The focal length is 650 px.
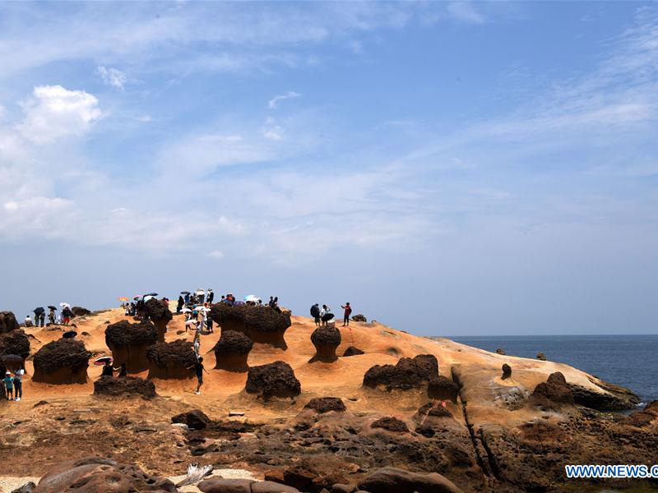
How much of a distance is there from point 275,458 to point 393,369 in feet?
28.6

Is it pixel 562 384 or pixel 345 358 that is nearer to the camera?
pixel 562 384

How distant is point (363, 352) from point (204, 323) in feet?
32.4

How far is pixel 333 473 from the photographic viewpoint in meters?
17.9

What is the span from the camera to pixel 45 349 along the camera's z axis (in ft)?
84.4

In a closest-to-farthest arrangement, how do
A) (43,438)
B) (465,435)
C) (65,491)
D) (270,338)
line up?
(65,491), (43,438), (465,435), (270,338)

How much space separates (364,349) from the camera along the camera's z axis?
119 ft

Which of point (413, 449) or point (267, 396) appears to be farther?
point (267, 396)

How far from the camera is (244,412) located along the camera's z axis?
79.5 feet

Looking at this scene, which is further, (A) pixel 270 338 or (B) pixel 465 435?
(A) pixel 270 338

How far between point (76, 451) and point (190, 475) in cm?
408

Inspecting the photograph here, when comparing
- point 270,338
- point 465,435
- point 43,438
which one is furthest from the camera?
point 270,338

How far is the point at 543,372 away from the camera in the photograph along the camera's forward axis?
100ft

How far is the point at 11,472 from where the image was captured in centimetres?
1708

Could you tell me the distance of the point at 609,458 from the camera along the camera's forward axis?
21448mm

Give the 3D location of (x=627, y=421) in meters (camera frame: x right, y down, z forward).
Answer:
(11.04, 6.46, 23.96)

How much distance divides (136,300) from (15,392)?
19.0m

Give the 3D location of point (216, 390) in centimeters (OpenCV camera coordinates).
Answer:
(-484, 623, 2786)

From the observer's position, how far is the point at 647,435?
75.3 ft

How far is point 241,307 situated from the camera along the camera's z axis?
3497cm

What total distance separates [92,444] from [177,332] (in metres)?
20.8

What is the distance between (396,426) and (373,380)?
507 cm

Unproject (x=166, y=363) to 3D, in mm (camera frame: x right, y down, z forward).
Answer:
(-6746, 4877, 26815)
